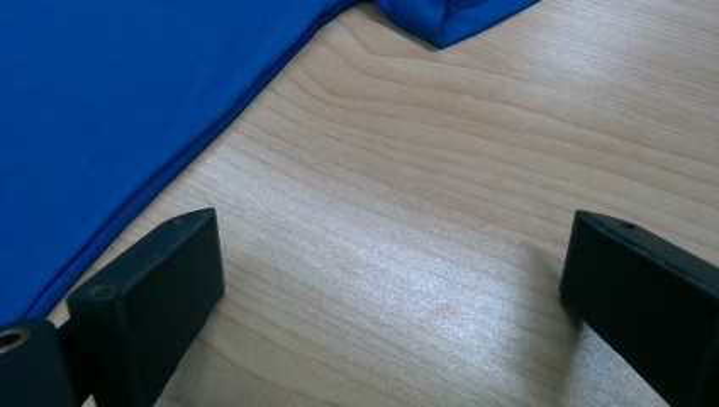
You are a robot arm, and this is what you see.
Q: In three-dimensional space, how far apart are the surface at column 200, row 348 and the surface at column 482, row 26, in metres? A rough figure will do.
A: ~0.15 metres
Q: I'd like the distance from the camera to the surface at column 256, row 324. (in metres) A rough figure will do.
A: ~0.10 metres
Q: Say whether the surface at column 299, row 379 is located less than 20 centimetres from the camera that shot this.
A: Yes
